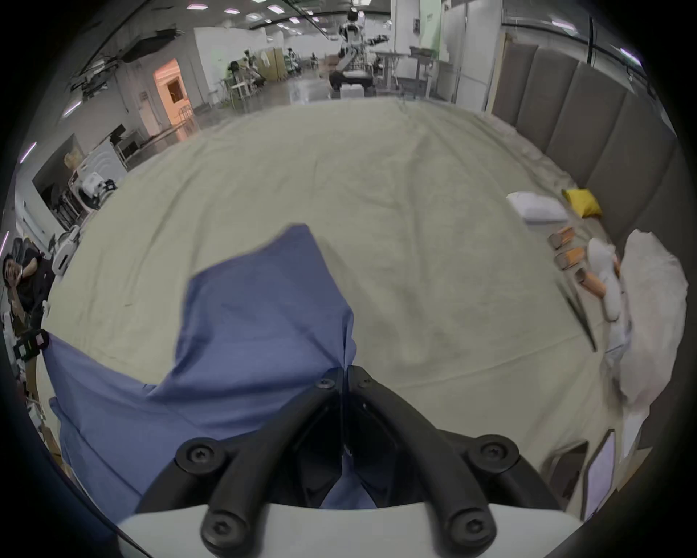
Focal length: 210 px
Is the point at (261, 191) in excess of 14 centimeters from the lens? Yes
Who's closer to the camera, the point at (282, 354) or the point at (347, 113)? point at (282, 354)
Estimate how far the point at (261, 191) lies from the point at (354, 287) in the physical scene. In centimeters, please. 18.4
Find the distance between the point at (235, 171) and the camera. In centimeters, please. 27.9
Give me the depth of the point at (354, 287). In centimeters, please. 16.6
